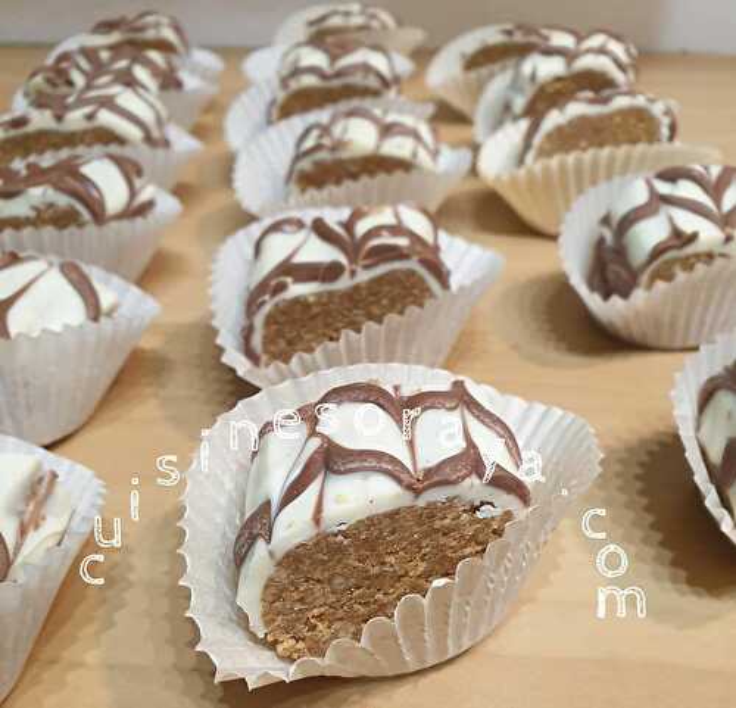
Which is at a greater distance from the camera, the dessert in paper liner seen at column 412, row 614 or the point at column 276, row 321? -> point at column 276, row 321
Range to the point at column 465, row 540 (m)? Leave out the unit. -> 0.220
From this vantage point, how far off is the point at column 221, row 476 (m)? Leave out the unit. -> 0.241
